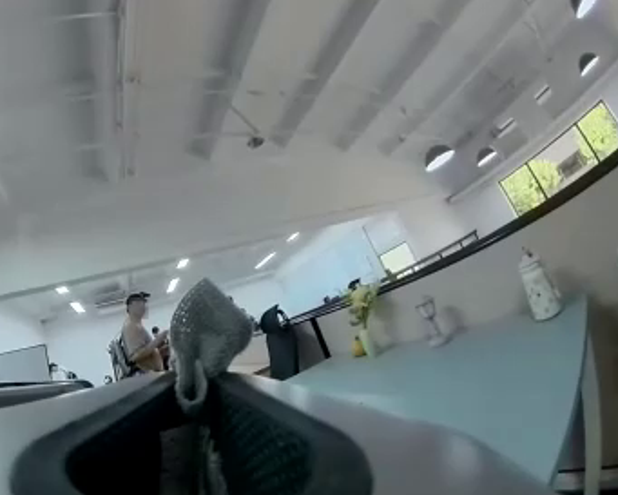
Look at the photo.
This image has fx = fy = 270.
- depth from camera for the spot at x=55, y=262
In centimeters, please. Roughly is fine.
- 208 cm
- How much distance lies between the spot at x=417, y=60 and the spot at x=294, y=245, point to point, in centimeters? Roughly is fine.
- 386 cm
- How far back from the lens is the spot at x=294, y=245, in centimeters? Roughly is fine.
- 567 cm
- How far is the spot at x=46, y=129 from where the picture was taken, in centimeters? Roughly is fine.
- 171 cm
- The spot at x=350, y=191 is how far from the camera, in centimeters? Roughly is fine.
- 488 cm
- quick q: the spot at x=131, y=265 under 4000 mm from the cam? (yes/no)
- Yes
